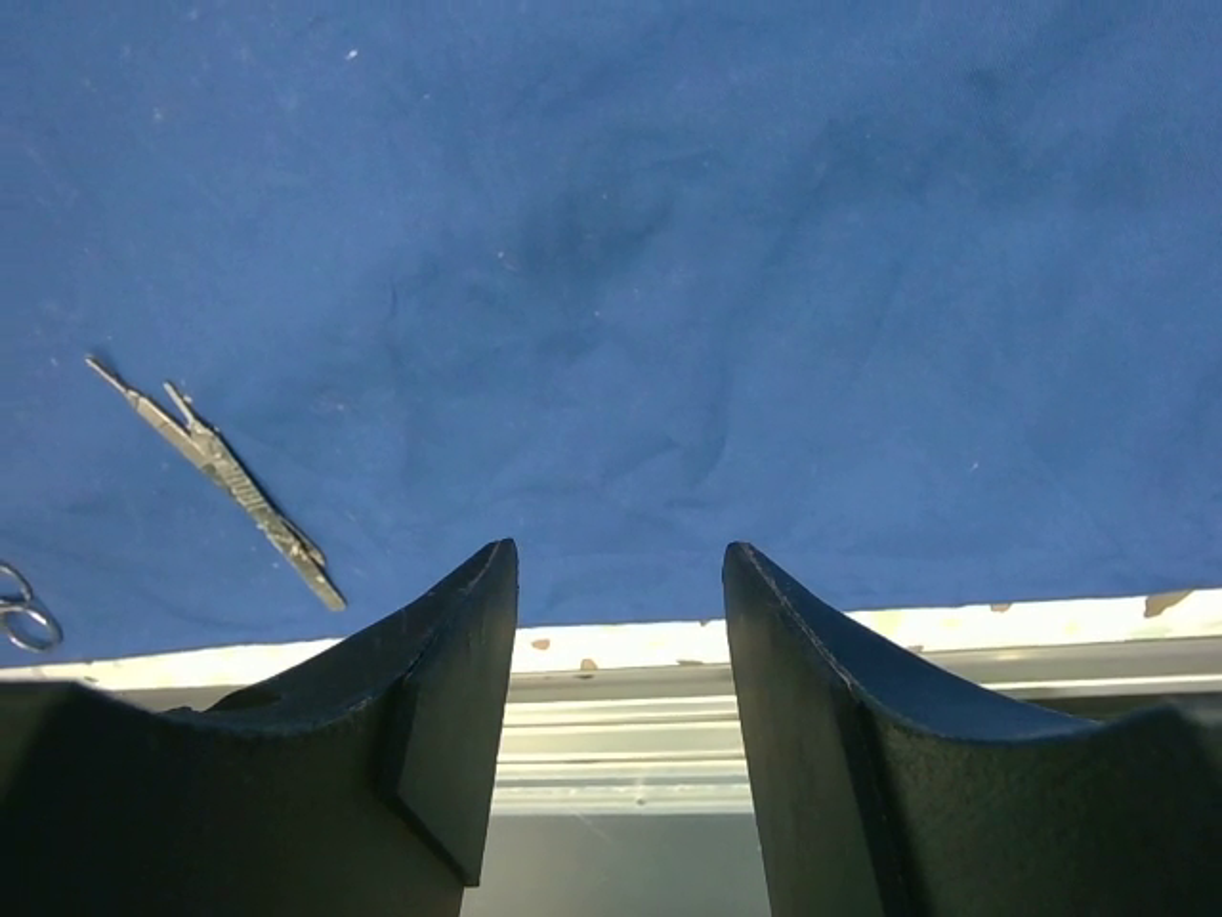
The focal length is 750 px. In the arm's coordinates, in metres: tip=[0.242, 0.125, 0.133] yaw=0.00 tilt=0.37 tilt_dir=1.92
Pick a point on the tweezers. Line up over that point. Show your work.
Tweezers: at (193, 438)
Going straight down, the gripper lands at: (668, 347)
Error right in the picture ≈ -0.183 m
Error up in the picture ≈ -0.044 m
Picture right, in the arm's axes = (cos(yaw), sin(yaw)) = (cos(0.00), sin(0.00)) = (1.000, 0.000)
Picture up, in the arm's axes = (-sin(yaw), cos(yaw)) = (0.000, 1.000)
Move = error right × picture right + error up × picture up = -0.183 × (1.000, 0.000) + (-0.044) × (0.000, 1.000) = (-0.183, -0.044) m
Target = tip + move = (0.242, 0.125) + (-0.183, -0.044) = (0.059, 0.081) m
Distance to move = √((-0.183)² + (-0.044)²) = 0.188 m
Lined up to begin with (within 0.02 m)? 0.188 ≥ 0.02, so no
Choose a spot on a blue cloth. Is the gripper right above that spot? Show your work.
Blue cloth: at (621, 285)
Going straight down, the gripper lands at: (668, 347)
Error right in the picture ≈ -0.015 m
Error up in the picture ≈ 0.021 m
Picture right, in the arm's axes = (cos(yaw), sin(yaw)) = (cos(0.00), sin(0.00)) = (1.000, 0.000)
Picture up, in the arm's axes = (-sin(yaw), cos(yaw)) = (0.000, 1.000)
Move = error right × picture right + error up × picture up = -0.015 × (1.000, 0.000) + 0.021 × (0.000, 1.000) = (-0.015, 0.021) m
Target = tip + move = (0.242, 0.125) + (-0.015, 0.021) = (0.227, 0.146) m
Distance to move = √((-0.015)² + 0.021²) = 0.026 m
Lined up (within 0.02 m)? 0.026 ≥ 0.02, so no
